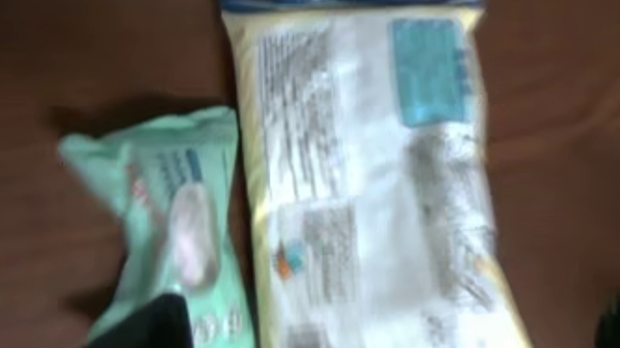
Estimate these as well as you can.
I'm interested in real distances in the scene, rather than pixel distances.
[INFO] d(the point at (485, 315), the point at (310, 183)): 0.10 m
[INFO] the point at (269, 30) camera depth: 0.29 m
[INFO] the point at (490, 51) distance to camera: 0.40 m
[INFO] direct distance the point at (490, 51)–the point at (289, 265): 0.22 m
